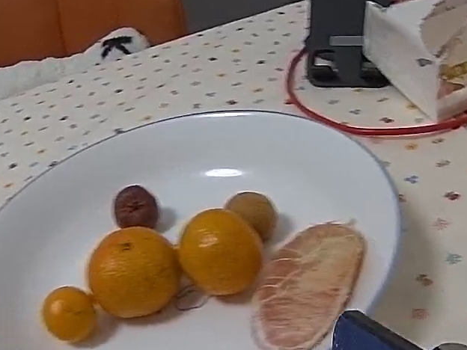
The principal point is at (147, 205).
Measured from the camera, what are the coordinates of the peeled pomelo segment along x right, y down, z forward? Please use m.
(0.059, 0.041, 0.207)
Give me the signed offset of the small orange citrus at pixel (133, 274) from the camera along each of the axes x right, y down, z forward, in m.
(-0.008, 0.040, 0.235)
